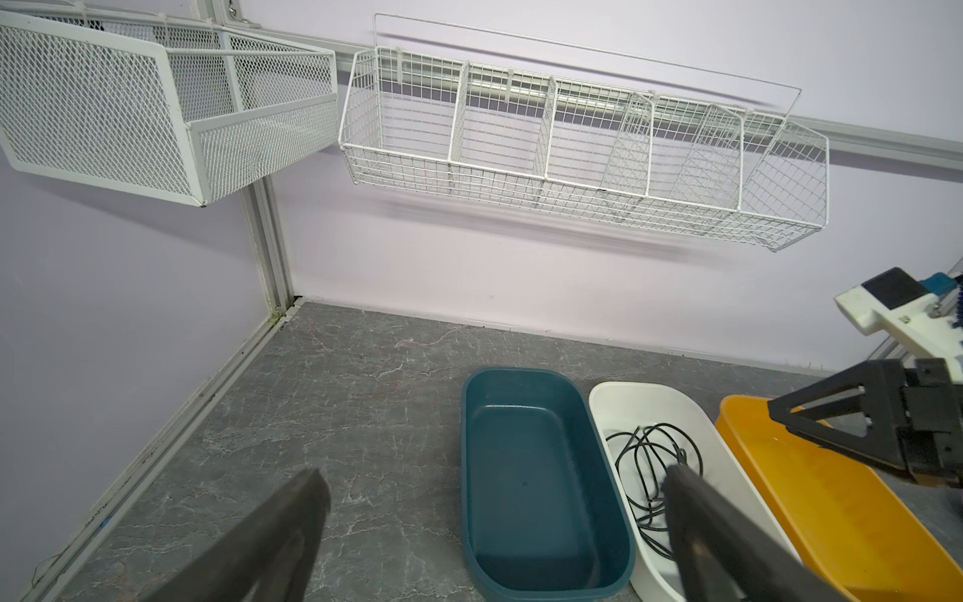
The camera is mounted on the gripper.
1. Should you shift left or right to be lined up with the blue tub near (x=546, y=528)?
Easy: right.
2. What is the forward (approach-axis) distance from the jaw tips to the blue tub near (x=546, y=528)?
6.5 in from the fingertips.
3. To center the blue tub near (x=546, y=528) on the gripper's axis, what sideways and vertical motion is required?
It's 2.7 in to the right and 11.6 in down.
